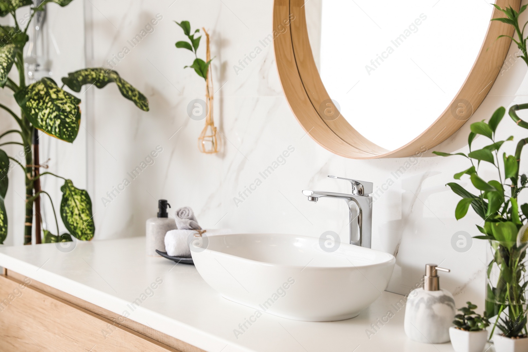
> check: width of the marble soap dispenser located at <430, 310> < 0.17 m?
yes
> What is the real-world size of the white vessel sink located at <293, 275> at its longest? Report lengths in m. No need to be exact. Use a full sentence.
The longest side of the white vessel sink located at <293, 275> is approximately 0.4 m.
> Of the two, the spotted dieffenbachia leaf located at <103, 80> and the marble soap dispenser located at <430, 310>, which is closest to the camera? Use a full sentence.
Between the spotted dieffenbachia leaf located at <103, 80> and the marble soap dispenser located at <430, 310>, the lens is nearest to the marble soap dispenser.
> Please estimate how far the spotted dieffenbachia leaf located at <103, 80> lies from the white vessel sink located at <293, 275>. Report lengths in m. No need to be exact. Use a full sentence.
The Euclidean distance from the spotted dieffenbachia leaf located at <103, 80> to the white vessel sink located at <293, 275> measures 1.2 m.
> Which lies at a shorter distance from the camera: the black tray located at <176, 258> or the white vessel sink located at <293, 275>? Use a full sentence.
Of the black tray located at <176, 258> and the white vessel sink located at <293, 275>, the one in front from the camera's view is the white vessel sink.
